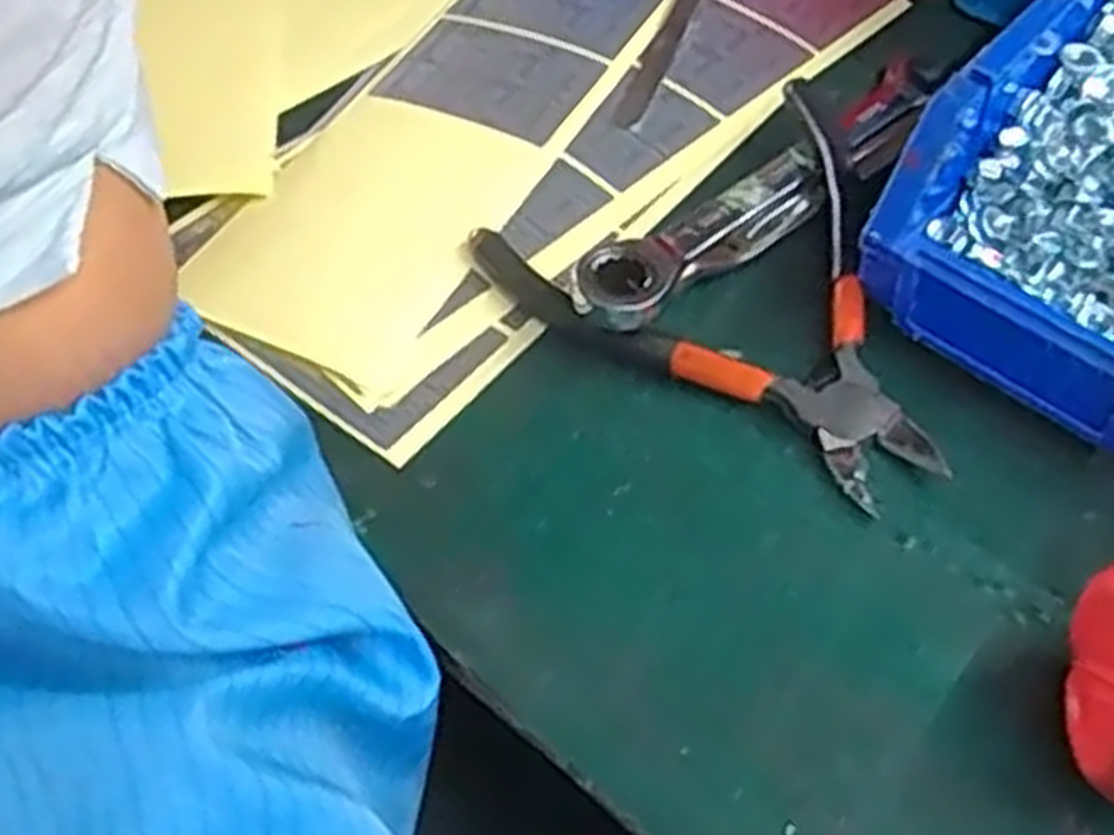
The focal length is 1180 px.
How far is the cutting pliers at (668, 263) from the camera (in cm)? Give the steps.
Edge pixels: (471, 245), (948, 474)
Real size parallel to the image plane: about 15.8 cm
Apparent size = sqrt((948 - 471)^2 + (474 - 245)^2) = 529 px
Depth = focal length * real size / apparent size = 1180 * 15.8 / 529 = 35.2 cm
